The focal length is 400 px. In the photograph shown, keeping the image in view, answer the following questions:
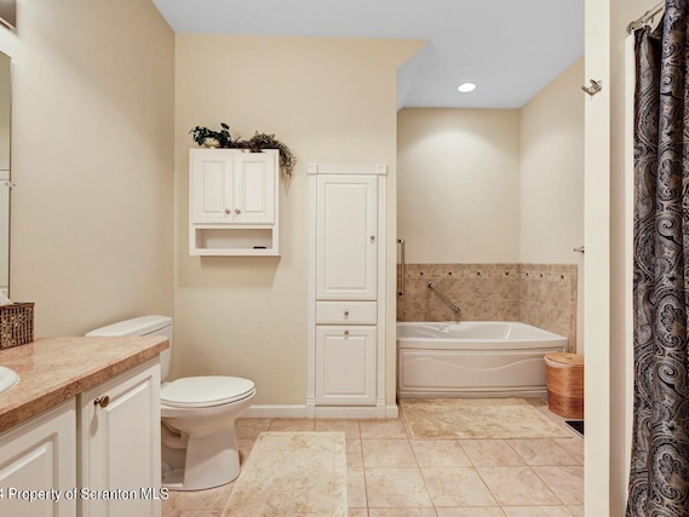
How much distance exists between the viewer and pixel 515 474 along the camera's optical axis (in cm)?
217

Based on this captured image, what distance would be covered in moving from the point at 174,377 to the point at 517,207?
11.7 feet

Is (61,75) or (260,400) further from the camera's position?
(260,400)

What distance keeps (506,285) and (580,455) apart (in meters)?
2.01

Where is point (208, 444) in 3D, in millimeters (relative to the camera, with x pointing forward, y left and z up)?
(2077, 698, -959)

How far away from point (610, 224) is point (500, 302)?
303 centimetres

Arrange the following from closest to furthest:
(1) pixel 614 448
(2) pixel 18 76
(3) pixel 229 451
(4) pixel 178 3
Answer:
(1) pixel 614 448 < (2) pixel 18 76 < (3) pixel 229 451 < (4) pixel 178 3

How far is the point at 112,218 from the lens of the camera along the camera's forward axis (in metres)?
2.09

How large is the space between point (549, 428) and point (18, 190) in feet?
10.5

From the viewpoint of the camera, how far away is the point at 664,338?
40.1 inches

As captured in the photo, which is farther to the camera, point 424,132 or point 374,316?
point 424,132

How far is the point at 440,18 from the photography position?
2.63m

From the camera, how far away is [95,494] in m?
0.99

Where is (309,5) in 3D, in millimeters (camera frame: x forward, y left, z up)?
(2529, 220, 1586)

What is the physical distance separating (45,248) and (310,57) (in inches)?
84.1

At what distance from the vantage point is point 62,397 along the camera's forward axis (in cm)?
87

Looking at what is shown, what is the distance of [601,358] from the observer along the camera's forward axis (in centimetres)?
128

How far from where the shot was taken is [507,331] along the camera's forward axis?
156 inches

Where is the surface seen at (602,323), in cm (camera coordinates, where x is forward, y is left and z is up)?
(128, -82, -21)

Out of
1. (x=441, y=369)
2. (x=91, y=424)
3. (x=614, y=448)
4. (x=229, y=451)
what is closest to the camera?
(x=91, y=424)

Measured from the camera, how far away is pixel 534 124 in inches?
153

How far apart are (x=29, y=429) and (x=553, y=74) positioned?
402cm

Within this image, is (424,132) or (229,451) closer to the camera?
(229,451)
